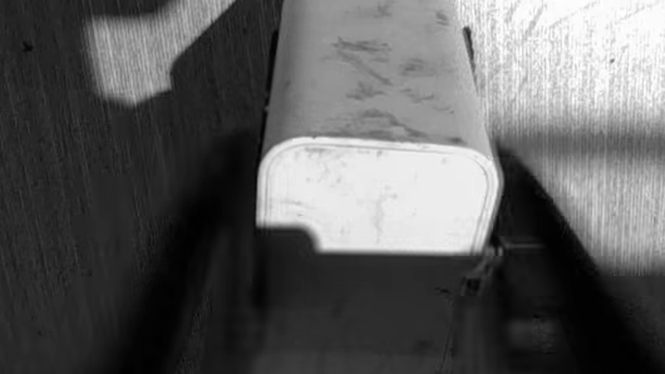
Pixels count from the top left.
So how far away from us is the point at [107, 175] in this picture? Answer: 15.6cm
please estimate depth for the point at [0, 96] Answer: 14.9cm
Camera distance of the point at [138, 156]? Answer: 15.5cm
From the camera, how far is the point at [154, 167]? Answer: 15.6cm
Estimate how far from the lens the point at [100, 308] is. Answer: 16.7cm
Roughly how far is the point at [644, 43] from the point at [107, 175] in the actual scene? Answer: 10.2cm
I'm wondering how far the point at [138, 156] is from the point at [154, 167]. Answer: 0.4cm
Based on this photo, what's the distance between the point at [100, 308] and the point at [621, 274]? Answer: 10.7cm
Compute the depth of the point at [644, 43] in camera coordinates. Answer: 14.9cm
